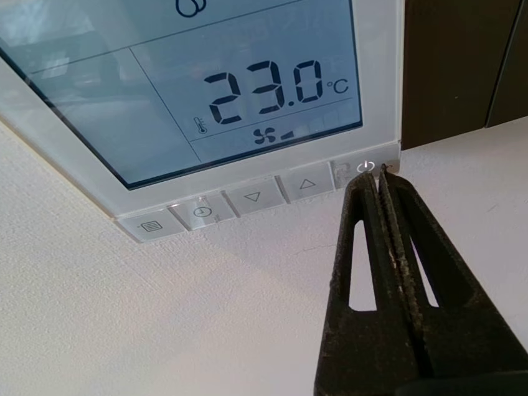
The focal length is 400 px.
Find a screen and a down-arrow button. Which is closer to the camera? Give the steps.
Screen: at (182, 81), depth ≈ 8.0 cm
Down-arrow button: at (252, 197), depth ≈ 11.5 cm
Depths: 8.0 < 11.5
Closer to the camera: screen
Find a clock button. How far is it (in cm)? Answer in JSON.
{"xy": [202, 212], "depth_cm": 11.5}
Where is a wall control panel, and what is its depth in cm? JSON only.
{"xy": [71, 162], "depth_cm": 8.9}
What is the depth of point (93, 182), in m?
0.096
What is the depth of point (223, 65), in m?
0.079
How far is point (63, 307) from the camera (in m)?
0.185
